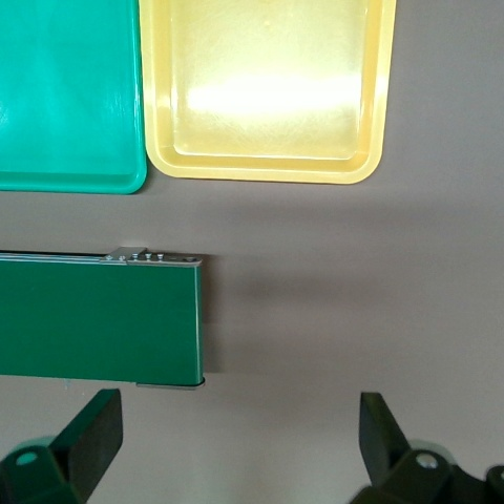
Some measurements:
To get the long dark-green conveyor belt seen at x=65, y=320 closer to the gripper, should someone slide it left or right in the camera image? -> right
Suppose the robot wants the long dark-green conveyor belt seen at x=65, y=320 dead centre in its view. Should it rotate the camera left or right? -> left
